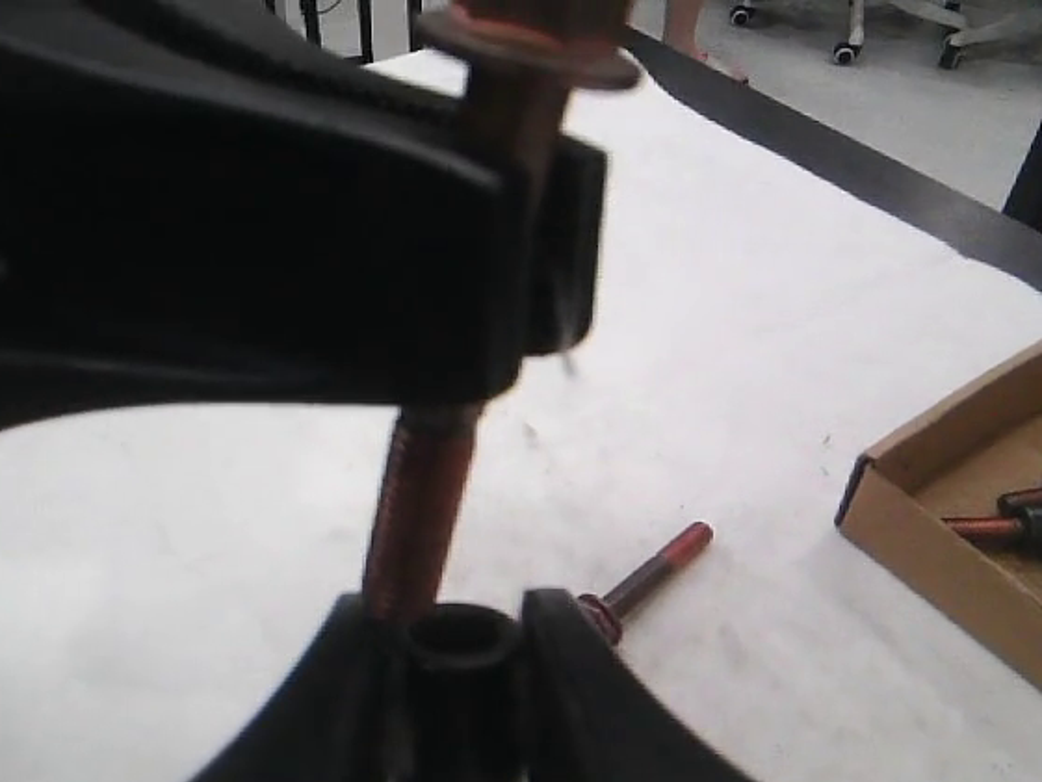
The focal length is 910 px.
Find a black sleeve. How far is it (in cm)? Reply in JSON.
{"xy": [457, 753], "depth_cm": 10.5}
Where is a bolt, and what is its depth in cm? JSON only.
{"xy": [422, 502], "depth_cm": 10.1}
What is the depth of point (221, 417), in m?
0.418
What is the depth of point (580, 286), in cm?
9.6
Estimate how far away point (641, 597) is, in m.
0.337
